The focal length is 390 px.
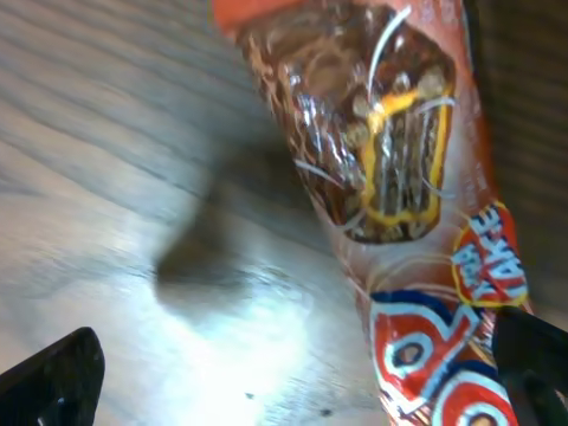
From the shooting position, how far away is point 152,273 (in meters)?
0.114

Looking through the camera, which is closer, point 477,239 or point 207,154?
point 477,239

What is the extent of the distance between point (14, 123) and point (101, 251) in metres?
0.043

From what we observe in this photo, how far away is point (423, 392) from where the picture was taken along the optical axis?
0.290 ft

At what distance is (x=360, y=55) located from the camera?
0.223 ft

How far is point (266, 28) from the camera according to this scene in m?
0.072

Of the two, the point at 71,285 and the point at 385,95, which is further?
the point at 71,285

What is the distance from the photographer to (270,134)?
9.9cm

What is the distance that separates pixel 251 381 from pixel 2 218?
0.299 feet

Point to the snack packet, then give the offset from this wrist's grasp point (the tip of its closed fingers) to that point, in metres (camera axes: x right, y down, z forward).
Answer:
[386, 154], offset (0.019, -0.046, -0.022)

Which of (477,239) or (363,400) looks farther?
(363,400)

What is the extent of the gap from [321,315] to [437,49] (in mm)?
74

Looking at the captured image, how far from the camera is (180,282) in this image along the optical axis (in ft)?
0.373

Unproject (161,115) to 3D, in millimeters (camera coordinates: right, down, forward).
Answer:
(-32, -26, 102)

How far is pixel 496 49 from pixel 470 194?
1.44 inches

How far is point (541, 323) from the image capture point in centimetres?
8.0

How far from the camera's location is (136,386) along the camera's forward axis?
0.126m

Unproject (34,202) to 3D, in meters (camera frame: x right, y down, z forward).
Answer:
(-0.074, -0.003, 0.114)
